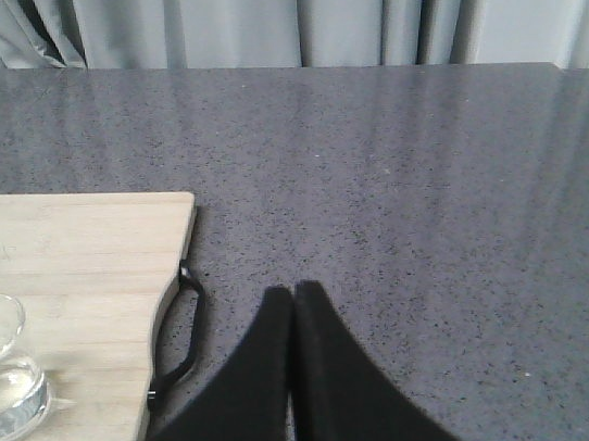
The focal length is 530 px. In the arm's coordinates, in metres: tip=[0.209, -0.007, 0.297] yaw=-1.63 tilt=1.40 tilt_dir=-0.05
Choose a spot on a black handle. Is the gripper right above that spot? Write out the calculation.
Black handle: at (160, 385)
Going straight down, the gripper lands: below the picture
Gap right in the picture: about -0.085 m
Gap up in the picture: about 0.115 m
Picture right, in the arm's axes = (cos(yaw), sin(yaw)) = (cos(-1.63), sin(-1.63)) = (-0.059, -0.998)
Picture up, in the arm's axes = (-sin(yaw), cos(yaw)) = (0.998, -0.059)
Move = gap right * picture right + gap up * picture up = -0.085 * (-0.059, -0.998) + 0.115 * (0.998, -0.059) = (0.120, 0.078) m
Goal = tip + move = (0.209, -0.007) + (0.120, 0.078) = (0.329, 0.071) m
Length of the move = sqrt(0.120^2 + 0.078^2) = 0.143 m
Lined up (within 0.02 m)? 0.143 >= 0.02, so no
